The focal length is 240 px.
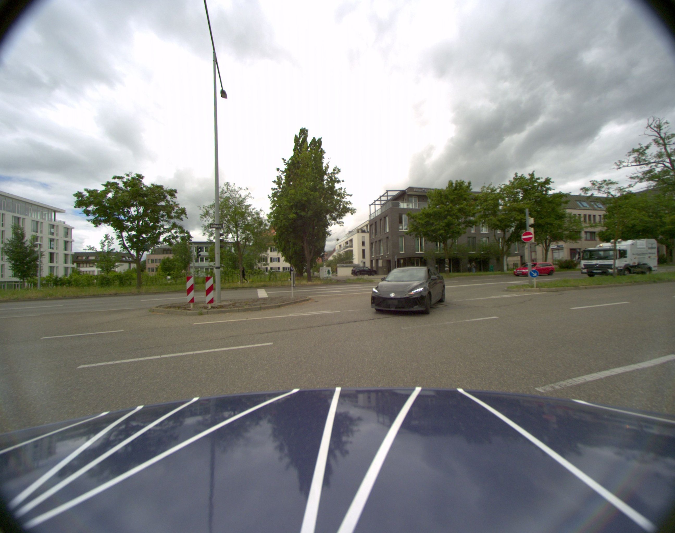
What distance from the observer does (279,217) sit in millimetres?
19884

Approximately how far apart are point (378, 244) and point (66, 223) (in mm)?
83139

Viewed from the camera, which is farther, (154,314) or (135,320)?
(154,314)

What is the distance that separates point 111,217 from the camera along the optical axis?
53.9 feet

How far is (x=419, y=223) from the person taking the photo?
23.7 metres

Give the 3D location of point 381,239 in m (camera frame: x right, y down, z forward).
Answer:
(7.37, -5.19, 41.33)

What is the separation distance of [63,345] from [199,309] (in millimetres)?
3758

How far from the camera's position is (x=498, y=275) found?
86.1 ft

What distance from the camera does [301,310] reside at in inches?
373

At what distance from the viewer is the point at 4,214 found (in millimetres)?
48905

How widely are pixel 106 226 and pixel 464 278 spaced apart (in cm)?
2948

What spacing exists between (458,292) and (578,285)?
6308 millimetres

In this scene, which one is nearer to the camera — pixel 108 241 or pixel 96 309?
pixel 96 309

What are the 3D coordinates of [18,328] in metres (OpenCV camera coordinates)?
(-10.14, 1.87, 7.51)

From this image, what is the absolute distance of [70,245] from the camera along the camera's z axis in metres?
64.4

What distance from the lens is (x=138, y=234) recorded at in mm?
16715

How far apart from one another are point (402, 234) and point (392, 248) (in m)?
2.92

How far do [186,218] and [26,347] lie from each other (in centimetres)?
1552

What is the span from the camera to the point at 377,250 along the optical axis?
140ft

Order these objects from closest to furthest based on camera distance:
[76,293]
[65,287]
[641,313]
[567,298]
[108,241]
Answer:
[641,313]
[567,298]
[76,293]
[65,287]
[108,241]

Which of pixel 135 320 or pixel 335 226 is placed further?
pixel 335 226

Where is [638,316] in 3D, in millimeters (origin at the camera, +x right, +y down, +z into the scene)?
(8382, 1327, 6621)

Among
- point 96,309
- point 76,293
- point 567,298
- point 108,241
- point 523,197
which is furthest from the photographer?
point 523,197
